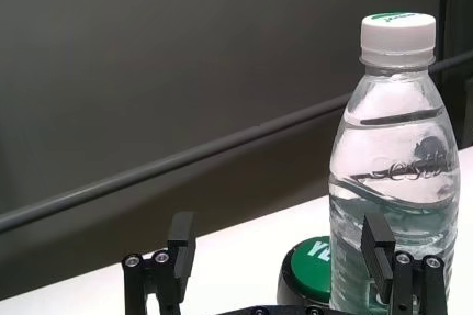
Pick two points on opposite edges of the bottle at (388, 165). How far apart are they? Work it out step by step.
Actual size ≈ 5.9 cm
Edges: (329, 165), (459, 165)
Apparent size = 459 − 329 = 130 px
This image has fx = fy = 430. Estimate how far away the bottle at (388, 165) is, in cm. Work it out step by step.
Depth = focal length × actual size ÷ apparent size = 430 × 5.9 ÷ 130 = 19.5 cm
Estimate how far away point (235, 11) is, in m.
0.879
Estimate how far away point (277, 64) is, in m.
0.972
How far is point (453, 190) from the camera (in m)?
0.198
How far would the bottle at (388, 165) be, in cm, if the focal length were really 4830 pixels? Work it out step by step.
Depth = focal length × actual size ÷ apparent size = 4830 × 5.9 ÷ 130 = 219.2 cm
